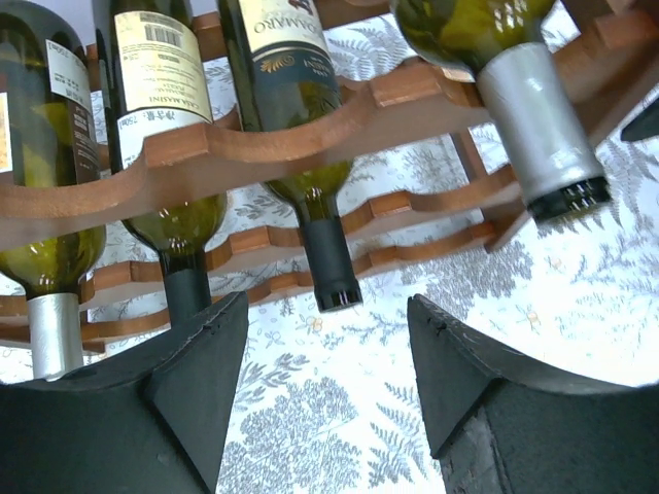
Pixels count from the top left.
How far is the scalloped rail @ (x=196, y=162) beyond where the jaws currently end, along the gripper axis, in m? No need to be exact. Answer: Approx. 0.05 m
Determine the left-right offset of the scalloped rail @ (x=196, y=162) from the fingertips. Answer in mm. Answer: Left by 55 mm
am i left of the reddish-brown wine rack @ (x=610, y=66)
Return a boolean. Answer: True
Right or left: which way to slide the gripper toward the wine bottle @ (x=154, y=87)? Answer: Left
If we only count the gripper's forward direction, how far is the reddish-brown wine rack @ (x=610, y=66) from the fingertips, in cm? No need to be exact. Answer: Approx. 9 cm
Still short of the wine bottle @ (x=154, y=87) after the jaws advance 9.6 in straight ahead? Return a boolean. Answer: False
